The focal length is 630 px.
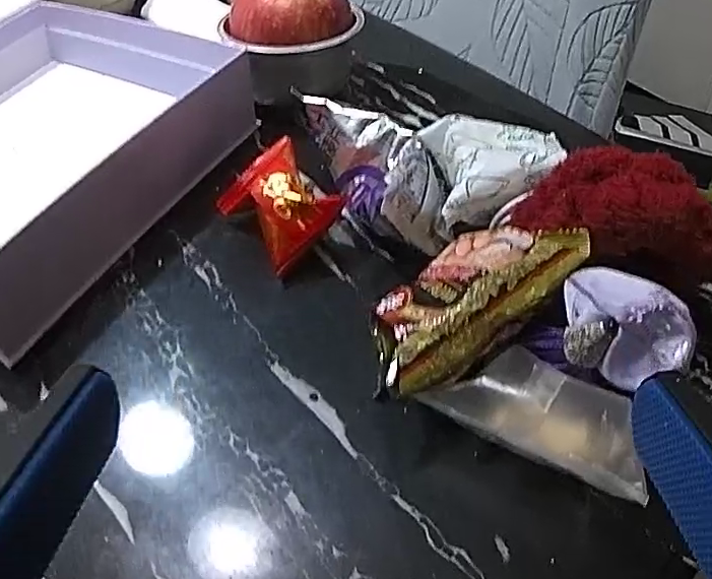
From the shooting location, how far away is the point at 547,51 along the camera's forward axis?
51.3 centimetres

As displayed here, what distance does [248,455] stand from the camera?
248mm

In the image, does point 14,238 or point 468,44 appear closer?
point 14,238

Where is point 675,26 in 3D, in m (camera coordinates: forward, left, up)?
(1.399, -0.861, 0.673)

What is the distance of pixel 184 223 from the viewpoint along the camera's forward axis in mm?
335

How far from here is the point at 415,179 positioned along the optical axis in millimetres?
286

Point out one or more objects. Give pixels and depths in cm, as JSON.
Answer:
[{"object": "small red pouch", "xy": [286, 209], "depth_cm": 30.0}, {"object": "black marble table", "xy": [210, 417], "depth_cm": 25.9}, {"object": "lilac satin pouch", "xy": [637, 326], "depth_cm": 21.7}, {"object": "gold brocade pouch", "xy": [490, 306], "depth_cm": 22.8}, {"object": "metal bowl", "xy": [301, 70], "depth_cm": 36.7}]

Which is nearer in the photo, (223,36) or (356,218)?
(356,218)

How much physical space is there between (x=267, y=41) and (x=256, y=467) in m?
0.247

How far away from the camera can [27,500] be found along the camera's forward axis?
7.8cm

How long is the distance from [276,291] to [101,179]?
0.337 ft

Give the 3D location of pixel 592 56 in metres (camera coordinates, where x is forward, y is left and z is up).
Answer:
(0.491, -0.209, 0.199)

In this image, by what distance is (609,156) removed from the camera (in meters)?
0.242

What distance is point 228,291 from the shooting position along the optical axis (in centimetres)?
30.4

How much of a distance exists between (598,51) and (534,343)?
0.366 metres

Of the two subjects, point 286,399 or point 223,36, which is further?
point 223,36

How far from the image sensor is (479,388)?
8.87 inches

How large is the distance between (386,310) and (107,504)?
5.49 inches
